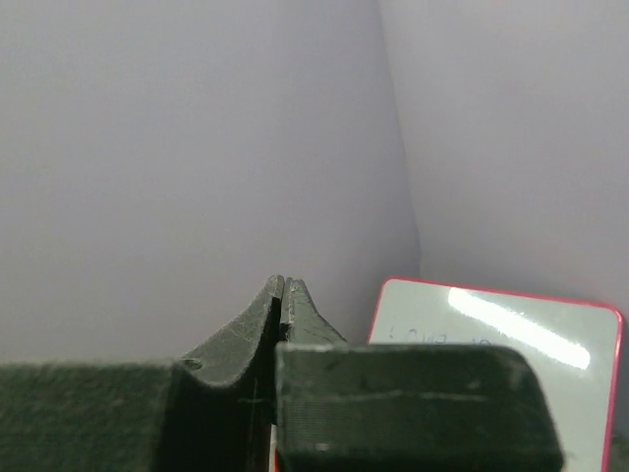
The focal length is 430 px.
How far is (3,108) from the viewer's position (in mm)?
572

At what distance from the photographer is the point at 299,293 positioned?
128 millimetres

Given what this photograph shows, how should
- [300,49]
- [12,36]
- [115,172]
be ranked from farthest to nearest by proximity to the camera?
1. [300,49]
2. [115,172]
3. [12,36]

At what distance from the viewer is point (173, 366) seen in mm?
35

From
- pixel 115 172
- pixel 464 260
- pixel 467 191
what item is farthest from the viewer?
pixel 464 260

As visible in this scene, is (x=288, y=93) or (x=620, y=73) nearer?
(x=620, y=73)

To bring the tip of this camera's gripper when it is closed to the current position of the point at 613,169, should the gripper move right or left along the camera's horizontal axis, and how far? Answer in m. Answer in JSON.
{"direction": "right", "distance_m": 0.400}

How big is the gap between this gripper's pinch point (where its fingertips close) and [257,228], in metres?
0.677

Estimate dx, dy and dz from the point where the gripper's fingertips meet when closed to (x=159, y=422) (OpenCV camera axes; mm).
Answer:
(-2, -3, -116)

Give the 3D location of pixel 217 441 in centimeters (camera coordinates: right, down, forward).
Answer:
(-1.2, 2.5, 5.1)

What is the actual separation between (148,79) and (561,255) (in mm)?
707

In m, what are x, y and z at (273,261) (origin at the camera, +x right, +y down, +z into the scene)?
(-0.082, 0.050, 0.856)

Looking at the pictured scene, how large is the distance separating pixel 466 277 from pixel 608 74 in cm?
49.7

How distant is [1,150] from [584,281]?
88.5 cm

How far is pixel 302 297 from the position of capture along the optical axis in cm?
12.3

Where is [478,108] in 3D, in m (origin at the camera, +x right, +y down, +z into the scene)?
(0.272, -0.212, 0.713)

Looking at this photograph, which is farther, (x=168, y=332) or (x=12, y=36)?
(x=168, y=332)

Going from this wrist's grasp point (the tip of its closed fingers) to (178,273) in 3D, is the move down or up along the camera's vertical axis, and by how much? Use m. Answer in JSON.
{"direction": "down", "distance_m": 0.051}

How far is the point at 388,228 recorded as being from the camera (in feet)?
3.214

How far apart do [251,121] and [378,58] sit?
0.968 feet

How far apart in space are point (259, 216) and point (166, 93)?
27.2 cm

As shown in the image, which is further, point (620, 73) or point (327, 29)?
point (327, 29)

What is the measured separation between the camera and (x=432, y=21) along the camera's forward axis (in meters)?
0.719

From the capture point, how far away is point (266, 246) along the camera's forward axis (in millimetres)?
841

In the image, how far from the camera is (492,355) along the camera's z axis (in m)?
0.035

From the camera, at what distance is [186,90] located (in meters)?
0.686

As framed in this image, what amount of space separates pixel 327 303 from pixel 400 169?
0.338 meters
